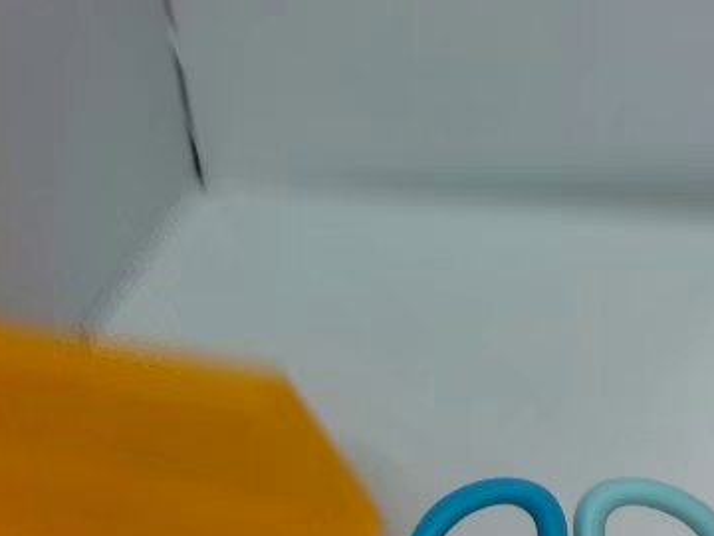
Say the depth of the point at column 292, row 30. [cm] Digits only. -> 68.5
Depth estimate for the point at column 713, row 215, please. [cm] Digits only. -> 60.7
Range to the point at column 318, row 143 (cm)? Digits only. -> 70.8
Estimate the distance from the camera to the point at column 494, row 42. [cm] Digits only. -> 65.6
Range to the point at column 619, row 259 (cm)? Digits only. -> 57.4
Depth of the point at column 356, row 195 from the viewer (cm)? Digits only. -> 63.1
